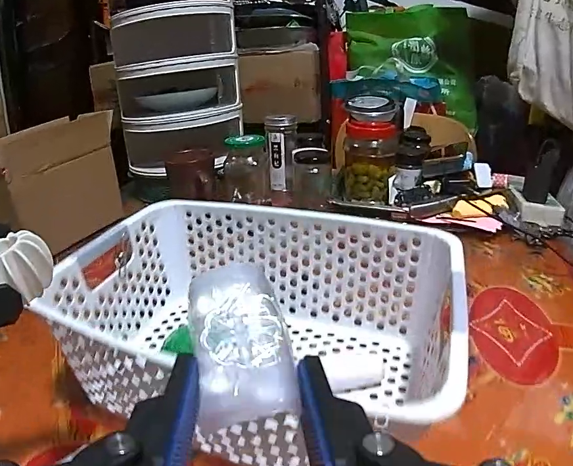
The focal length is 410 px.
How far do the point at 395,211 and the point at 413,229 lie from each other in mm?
312

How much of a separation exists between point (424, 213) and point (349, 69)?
0.708m

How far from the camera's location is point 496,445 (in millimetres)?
265

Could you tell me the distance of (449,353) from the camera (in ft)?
0.652

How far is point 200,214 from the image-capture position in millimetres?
410

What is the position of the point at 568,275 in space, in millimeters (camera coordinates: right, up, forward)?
(416, -53, 486)

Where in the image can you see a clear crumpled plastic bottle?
[242, 342]

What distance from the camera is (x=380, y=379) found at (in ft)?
1.033

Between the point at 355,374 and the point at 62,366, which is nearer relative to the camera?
the point at 355,374

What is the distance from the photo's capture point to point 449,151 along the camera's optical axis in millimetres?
744

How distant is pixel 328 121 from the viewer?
3.754 ft

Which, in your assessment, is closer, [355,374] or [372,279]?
[355,374]

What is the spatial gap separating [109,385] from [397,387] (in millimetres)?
235

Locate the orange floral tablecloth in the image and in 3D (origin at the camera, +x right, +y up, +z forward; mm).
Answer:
(547, 401), at (250, -150, 296)

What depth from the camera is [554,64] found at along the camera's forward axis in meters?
0.645

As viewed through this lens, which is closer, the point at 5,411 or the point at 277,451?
the point at 277,451

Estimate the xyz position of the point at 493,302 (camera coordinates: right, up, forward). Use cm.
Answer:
(25.5, -7.9, 44.2)

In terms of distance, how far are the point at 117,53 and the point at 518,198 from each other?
0.785 m

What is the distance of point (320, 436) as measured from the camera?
81 mm
